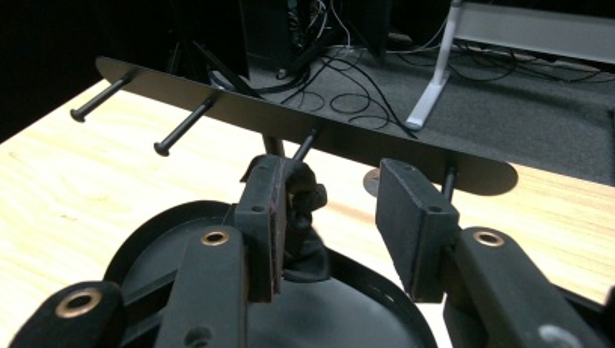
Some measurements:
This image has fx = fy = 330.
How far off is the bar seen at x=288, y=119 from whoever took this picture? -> Depth: 16.7 cm.
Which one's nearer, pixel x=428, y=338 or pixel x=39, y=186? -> Pixel x=428, y=338 is nearer.
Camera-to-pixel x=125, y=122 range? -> It's about 50.1 cm away.
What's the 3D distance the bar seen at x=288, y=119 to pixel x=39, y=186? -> roughly 42.5 cm
